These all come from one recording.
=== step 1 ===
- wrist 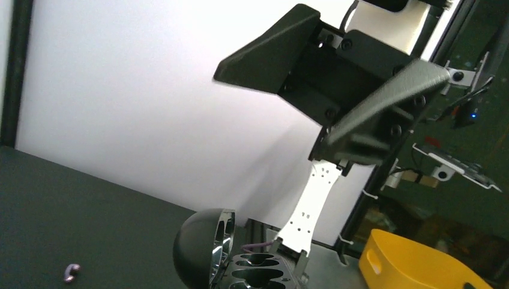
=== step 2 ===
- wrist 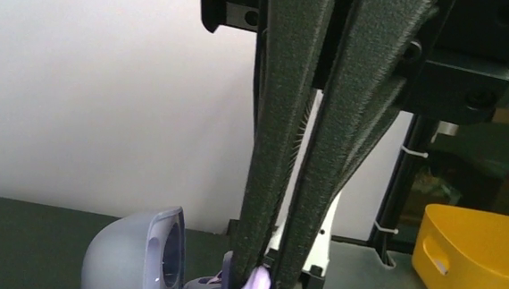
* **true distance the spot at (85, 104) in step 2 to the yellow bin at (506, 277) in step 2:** 70.1 centimeters
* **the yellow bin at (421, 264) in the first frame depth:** 78.0 centimeters
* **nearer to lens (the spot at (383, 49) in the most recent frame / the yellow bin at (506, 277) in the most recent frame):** the spot at (383, 49) in the most recent frame
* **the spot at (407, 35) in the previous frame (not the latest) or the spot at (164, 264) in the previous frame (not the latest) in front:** the spot at (407, 35) in the previous frame (not the latest)
